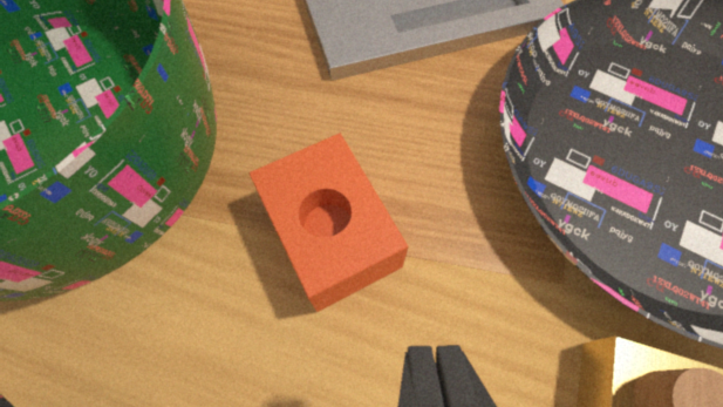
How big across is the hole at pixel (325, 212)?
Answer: 2.5 cm
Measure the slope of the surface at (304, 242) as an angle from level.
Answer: 0°
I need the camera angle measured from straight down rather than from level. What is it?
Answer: 25°
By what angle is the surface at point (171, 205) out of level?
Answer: 79°
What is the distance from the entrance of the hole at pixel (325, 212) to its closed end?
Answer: 1.8 cm
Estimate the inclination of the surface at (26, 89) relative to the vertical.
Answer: 90°
